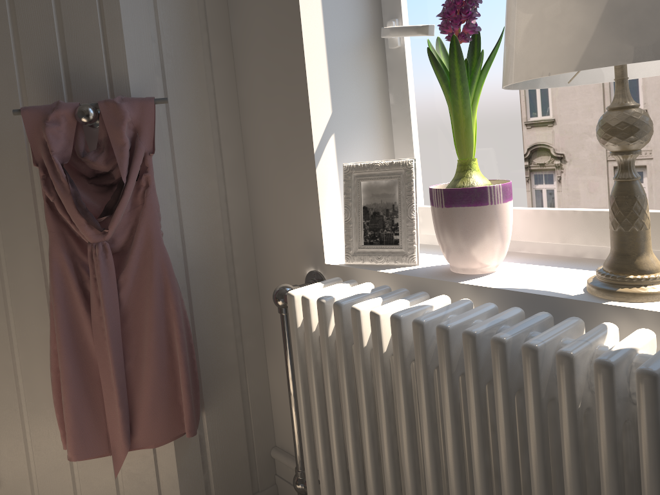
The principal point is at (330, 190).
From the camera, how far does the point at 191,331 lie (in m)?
1.36

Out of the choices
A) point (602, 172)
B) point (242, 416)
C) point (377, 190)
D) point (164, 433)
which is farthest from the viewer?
point (242, 416)

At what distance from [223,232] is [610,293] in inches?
36.6

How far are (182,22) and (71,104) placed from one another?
329 millimetres

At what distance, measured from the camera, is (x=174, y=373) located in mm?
1344

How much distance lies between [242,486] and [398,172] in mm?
939

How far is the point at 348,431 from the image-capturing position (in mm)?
1048

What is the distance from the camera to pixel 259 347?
1528 mm

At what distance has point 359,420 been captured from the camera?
1.21 metres

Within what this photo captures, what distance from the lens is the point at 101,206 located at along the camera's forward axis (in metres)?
1.29

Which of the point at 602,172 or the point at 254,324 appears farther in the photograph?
the point at 254,324

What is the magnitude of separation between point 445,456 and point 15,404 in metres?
1.06

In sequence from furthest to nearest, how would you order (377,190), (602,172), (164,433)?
(164,433)
(377,190)
(602,172)

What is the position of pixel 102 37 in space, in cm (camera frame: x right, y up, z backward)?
(-52, 35, -130)

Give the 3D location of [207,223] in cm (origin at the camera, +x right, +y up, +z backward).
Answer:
(-31, -8, -143)

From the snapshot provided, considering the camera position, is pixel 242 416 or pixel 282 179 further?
pixel 242 416

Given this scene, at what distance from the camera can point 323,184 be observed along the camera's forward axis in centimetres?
130

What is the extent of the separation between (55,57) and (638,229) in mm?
1240

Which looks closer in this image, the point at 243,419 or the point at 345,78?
the point at 345,78

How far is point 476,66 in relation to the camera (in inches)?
41.0

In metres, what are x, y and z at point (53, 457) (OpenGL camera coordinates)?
(-0.68, -0.66, -1.39)

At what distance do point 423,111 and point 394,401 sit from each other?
0.67 m

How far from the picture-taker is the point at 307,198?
1.32 metres
